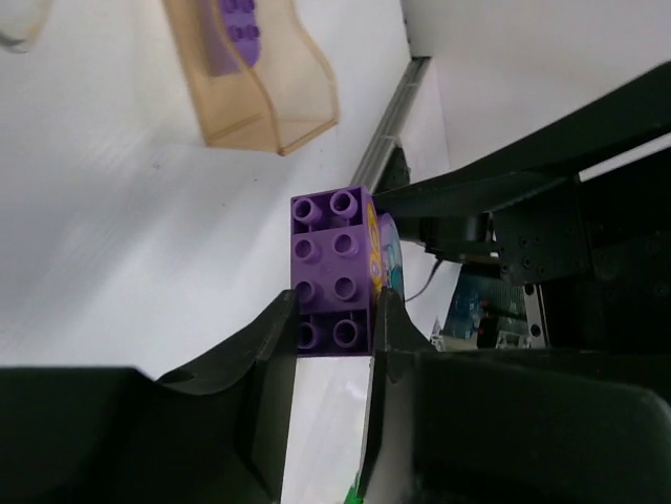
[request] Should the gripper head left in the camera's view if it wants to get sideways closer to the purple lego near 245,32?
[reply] yes
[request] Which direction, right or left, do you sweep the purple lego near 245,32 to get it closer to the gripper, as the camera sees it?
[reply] right
